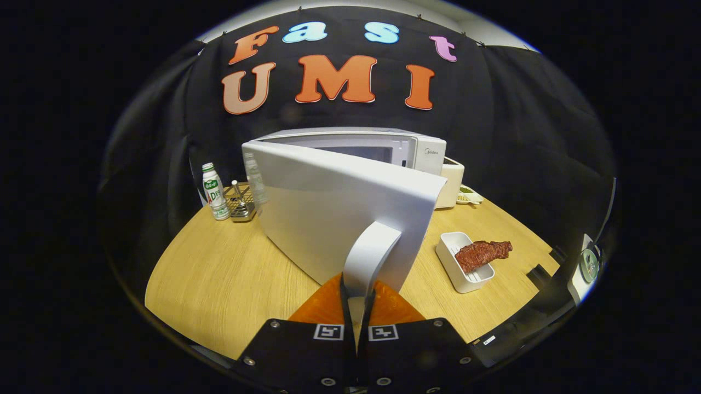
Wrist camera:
The depth offset of the small metal rack @ column 241, row 206 relative to the white microwave @ column 416, row 150 is 0.114 m.
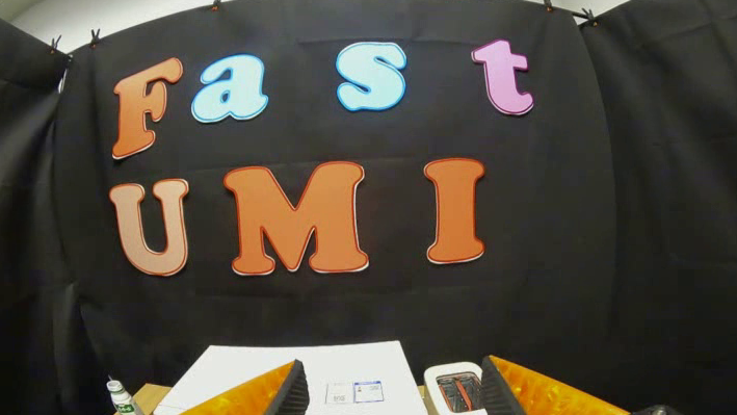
The depth offset of the spot at column 514, row 293 relative to the white toaster @ column 459, row 414 is 0.394 m.
